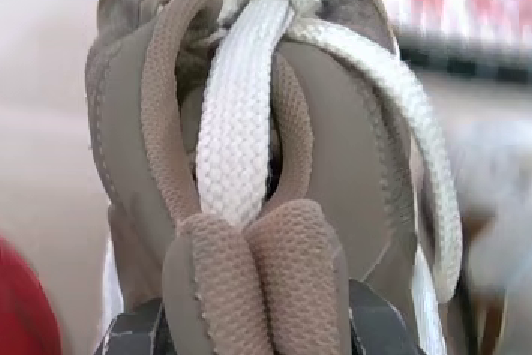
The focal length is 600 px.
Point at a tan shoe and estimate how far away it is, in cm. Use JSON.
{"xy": [251, 141], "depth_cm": 8.9}
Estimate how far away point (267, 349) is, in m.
0.062
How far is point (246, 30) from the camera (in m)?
0.100
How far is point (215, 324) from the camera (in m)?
0.061
